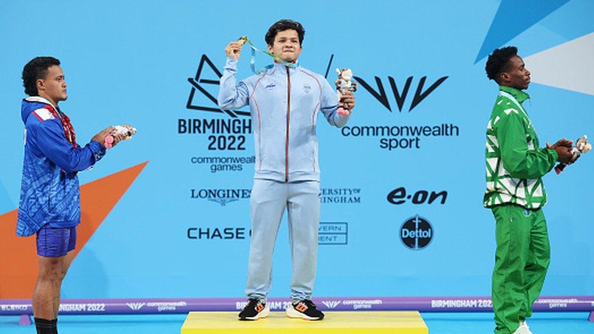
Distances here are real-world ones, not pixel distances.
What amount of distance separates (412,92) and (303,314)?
4.23 metres

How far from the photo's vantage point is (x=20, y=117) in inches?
519

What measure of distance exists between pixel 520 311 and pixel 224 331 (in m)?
1.95

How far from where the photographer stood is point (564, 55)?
43.6 feet

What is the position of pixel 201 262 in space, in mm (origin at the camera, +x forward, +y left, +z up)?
(13266, 703, -706)

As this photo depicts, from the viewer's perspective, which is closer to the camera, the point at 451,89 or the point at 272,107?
the point at 272,107

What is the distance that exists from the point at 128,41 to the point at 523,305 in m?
4.46

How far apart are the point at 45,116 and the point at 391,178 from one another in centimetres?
425

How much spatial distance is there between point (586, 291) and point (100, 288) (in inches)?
142

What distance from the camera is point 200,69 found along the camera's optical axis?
13195 mm

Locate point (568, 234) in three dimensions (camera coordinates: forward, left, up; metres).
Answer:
(13.34, -2.01, -0.50)

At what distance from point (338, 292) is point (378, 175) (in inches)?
36.1

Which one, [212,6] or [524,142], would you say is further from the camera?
[212,6]

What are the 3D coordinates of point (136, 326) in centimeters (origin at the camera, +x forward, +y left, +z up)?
(1238, 111, -110)

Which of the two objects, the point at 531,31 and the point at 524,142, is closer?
the point at 524,142

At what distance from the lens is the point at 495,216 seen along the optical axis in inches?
392

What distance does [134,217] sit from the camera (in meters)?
13.2

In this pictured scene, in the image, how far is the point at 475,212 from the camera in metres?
13.3

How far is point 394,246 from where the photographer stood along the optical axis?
43.7 ft

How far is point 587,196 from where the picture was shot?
1332 centimetres

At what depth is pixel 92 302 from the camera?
12633mm
